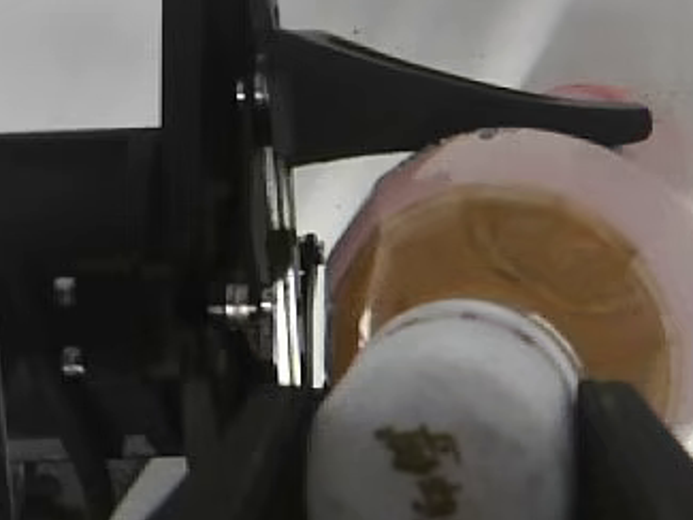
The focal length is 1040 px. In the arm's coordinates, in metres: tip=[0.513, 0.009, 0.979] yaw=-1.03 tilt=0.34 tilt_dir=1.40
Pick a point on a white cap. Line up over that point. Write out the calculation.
White cap: at (440, 463)
Spot straight below the gripper: (446, 461)
Error right in the image ≈ 0.003 m
Error up in the image ≈ 0.007 m
Image right, in the arm's axes = (cos(yaw), sin(yaw)) = (cos(-1.03), sin(-1.03)) = (0.515, -0.857)
Image up, in the arm's axes = (-sin(yaw), cos(yaw)) = (0.857, 0.515)
Move = error right * image right + error up * image up = 0.003 * (0.515, -0.857) + 0.007 * (0.857, 0.515) = (0.008, 0.001) m
New position = tip + move = (0.513, 0.009) + (0.008, 0.001) = (0.521, 0.010) m
Distance to move = sqrt(0.008^2 + 0.001^2) = 0.008 m
Lined up before the move (within 0.02 m)? 0.008 < 0.02, so yes
